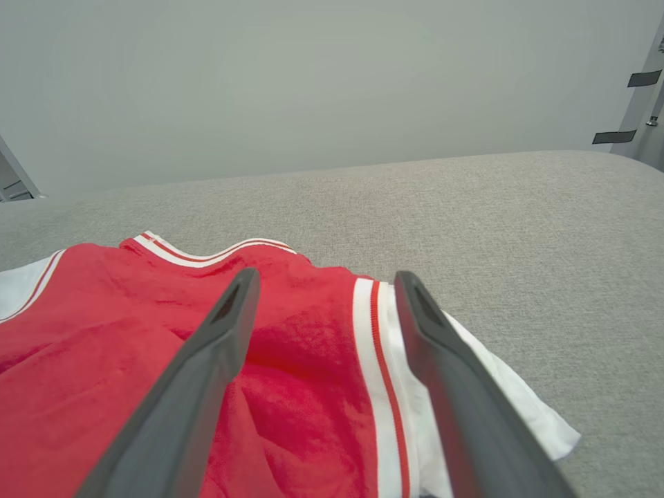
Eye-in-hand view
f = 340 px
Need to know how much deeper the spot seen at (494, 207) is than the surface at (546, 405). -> The gap is 14.0 cm.
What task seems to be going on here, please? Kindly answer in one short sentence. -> The robot seems to be getting ready to handle or fold a piece of clothing.
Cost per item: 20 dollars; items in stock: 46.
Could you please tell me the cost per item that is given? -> The cost per item is 20 dollars.
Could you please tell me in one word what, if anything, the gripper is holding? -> Nothing
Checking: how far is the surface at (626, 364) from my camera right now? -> Roughly 19.0 cm from the viewpoint.
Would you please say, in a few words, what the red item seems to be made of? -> Soft woven or knitted fabric
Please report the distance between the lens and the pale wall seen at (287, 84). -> Depth: 55.1 cm.
